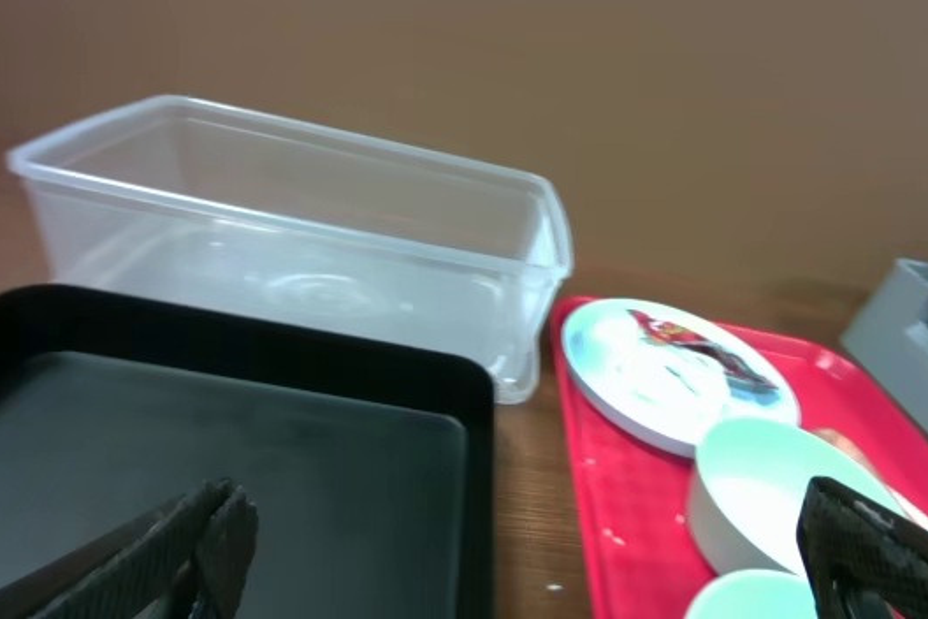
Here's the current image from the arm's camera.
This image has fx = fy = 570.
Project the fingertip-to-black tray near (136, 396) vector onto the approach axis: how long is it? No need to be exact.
7 inches

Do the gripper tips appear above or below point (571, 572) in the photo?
Above

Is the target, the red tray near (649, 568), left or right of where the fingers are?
Right

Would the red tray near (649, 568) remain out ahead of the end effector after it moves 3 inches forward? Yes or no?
Yes

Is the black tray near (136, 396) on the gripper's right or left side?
Left

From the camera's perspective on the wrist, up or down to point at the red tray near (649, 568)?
Down

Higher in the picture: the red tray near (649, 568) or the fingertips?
The fingertips

